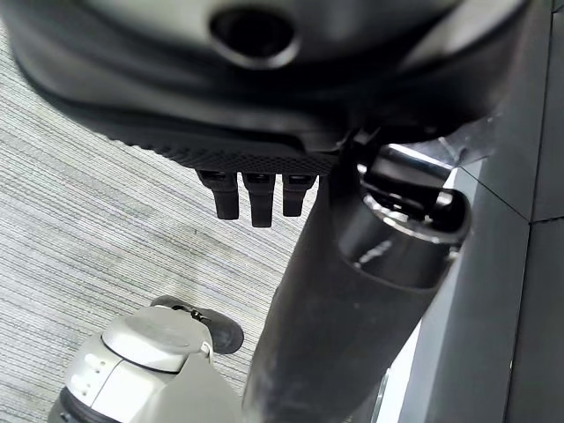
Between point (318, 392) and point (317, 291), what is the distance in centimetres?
4.0

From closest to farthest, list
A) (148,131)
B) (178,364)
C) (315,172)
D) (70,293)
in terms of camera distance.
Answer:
(148,131), (315,172), (178,364), (70,293)

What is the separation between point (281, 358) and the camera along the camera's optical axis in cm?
9.9

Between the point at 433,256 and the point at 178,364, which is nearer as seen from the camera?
the point at 433,256

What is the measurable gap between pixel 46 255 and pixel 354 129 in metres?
0.618

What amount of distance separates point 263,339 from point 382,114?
9.5 centimetres

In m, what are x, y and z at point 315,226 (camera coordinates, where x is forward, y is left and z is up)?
(0.086, -0.006, -0.002)

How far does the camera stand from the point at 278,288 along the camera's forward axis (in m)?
0.106

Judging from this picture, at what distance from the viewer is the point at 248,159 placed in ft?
0.261

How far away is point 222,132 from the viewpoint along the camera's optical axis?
64 mm

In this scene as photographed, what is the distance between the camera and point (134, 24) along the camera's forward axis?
4.4cm

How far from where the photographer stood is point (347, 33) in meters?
0.046

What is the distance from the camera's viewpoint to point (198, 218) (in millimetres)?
565

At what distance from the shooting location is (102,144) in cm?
52.1

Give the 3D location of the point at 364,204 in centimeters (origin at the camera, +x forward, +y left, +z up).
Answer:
(7.0, -1.8, 0.5)

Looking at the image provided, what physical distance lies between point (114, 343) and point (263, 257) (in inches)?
15.34

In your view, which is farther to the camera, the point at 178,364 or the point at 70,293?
the point at 70,293

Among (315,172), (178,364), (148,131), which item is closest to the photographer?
(148,131)

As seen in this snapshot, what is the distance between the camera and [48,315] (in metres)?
0.465

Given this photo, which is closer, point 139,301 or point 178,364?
point 178,364

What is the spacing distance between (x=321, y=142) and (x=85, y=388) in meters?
0.258

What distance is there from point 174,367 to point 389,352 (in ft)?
0.682

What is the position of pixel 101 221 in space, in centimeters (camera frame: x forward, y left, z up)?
(50.8, 36.5, 0.0)
